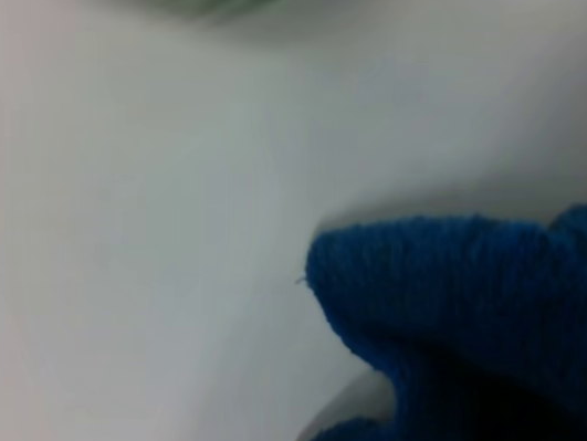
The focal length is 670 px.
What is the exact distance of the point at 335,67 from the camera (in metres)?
0.123

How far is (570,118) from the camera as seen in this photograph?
120mm

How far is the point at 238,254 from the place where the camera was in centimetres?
12.7

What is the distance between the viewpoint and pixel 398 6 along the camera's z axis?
0.397 feet

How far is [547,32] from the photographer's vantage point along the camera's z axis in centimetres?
12.1

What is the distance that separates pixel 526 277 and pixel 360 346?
0.031 m

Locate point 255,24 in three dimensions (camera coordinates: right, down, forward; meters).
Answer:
(-0.007, -0.036, 0.126)

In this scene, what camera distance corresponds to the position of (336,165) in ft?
0.407

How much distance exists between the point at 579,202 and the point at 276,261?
2.18 inches

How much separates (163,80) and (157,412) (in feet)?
0.212

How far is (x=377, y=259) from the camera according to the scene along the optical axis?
0.123 meters

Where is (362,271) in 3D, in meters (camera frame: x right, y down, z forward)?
(0.013, 0.009, 0.123)

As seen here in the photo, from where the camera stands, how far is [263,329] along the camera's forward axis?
0.425 feet

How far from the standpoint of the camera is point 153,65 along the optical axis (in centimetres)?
12.8

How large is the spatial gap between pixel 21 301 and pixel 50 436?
2.8cm

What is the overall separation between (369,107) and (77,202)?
0.194 feet

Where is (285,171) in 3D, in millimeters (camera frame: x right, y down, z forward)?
(-1, -9, 125)
